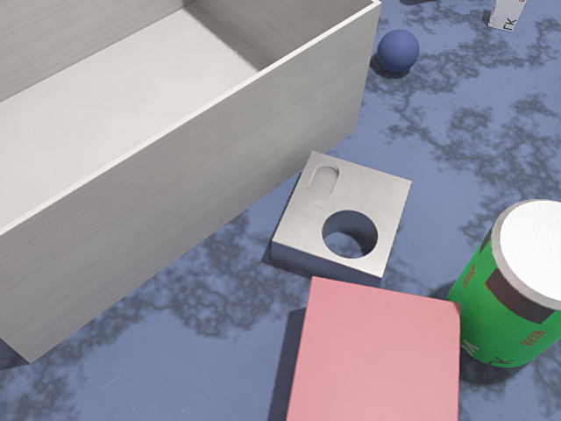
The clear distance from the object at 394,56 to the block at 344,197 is 13.6 centimeters.
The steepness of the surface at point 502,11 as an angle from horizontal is 90 deg.
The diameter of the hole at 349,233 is 4.2 centimeters.
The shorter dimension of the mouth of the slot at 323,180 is 1.9 centimeters.
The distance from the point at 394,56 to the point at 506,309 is 28.1 centimeters.
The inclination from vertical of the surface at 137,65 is 90 deg.
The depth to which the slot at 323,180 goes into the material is 0.6 centimeters.
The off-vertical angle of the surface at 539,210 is 90 deg.
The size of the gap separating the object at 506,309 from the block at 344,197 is 5.0 centimeters.
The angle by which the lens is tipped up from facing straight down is 33 deg.
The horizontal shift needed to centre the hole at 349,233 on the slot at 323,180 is 5.1 centimeters.
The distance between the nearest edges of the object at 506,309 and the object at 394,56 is 21.2 centimeters.
